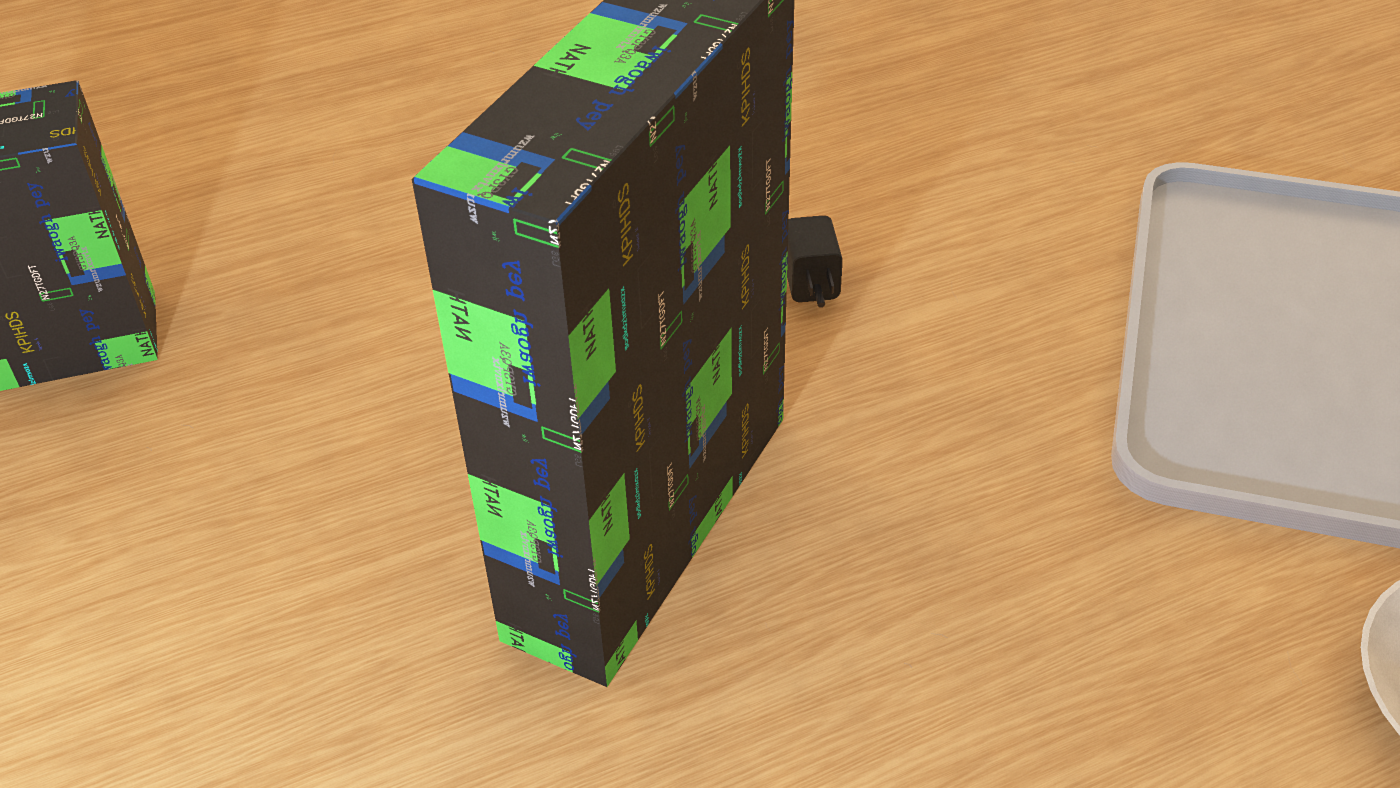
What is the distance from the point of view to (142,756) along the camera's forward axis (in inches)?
27.39

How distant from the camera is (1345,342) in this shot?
0.876m

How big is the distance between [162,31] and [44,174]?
414 mm

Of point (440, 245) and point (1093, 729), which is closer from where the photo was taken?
point (440, 245)

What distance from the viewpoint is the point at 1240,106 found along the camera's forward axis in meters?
1.058

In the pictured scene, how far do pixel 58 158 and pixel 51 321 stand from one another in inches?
4.36

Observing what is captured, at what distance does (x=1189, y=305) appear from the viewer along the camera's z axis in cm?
90.2

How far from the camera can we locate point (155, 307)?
923mm

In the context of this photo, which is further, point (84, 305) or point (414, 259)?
point (414, 259)

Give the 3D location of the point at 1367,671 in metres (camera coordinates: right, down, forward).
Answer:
(0.307, 0.128, 0.688)

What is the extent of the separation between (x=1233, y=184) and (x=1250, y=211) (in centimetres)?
2.6

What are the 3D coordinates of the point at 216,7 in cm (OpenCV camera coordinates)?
(-38.3, -30.6, 118.5)

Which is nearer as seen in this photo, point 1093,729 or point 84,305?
point 1093,729

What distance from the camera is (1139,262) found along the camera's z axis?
0.915m

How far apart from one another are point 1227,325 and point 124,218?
656 mm

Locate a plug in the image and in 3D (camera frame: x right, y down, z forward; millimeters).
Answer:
(813,260), at (68, -80, 893)

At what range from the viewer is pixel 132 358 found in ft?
2.900

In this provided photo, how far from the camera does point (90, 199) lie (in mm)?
805
